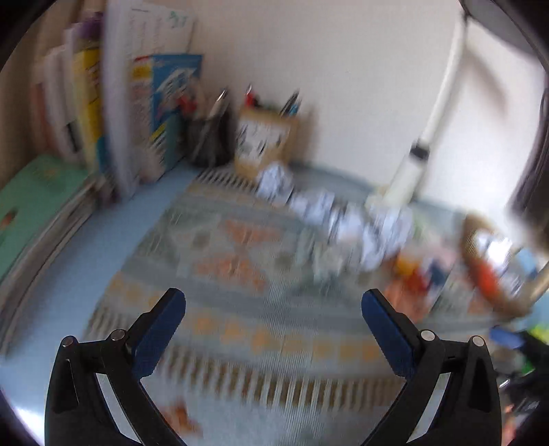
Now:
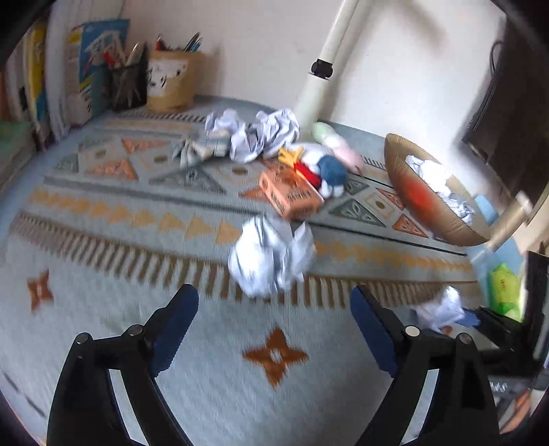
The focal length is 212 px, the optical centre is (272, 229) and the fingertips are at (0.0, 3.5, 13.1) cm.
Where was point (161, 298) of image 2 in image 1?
[327, 420]
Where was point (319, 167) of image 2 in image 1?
[430, 272]
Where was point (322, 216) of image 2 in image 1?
[426, 317]
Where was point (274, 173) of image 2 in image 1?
[400, 283]
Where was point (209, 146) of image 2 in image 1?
[344, 257]
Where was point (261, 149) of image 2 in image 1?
[383, 254]
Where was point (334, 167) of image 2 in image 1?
[439, 269]
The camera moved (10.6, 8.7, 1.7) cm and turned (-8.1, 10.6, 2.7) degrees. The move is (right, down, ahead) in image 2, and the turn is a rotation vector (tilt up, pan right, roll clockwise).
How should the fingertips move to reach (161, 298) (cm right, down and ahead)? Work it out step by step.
In image 1: (327, 420)
Lens distortion: too large to triangulate
Depth by eye ≈ 12.8 cm
Right of the camera ≈ -7.8 cm
Down from the camera ≈ 4.8 cm
From the fingertips = (right, down, depth) − fingertips = (-7.8, 4.8, 12.8) − (0.0, 3.5, 13.1) = (-7.8, 1.3, -0.3) cm
Would the fingertips close on that exact spot? no
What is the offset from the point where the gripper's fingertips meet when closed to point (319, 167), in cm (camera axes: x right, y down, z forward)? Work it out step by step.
In image 1: (430, 272)
Lens distortion: too large to triangulate
Depth by eye ≈ 22.5 cm
Right of the camera ≈ 5.3 cm
Down from the camera ≈ -7.0 cm
From the fingertips = (right, down, depth) − fingertips = (5.3, -7.0, 22.5) − (0.0, 3.5, 13.1) = (5.3, -10.5, 9.4) cm
Would the fingertips close on that exact spot? no
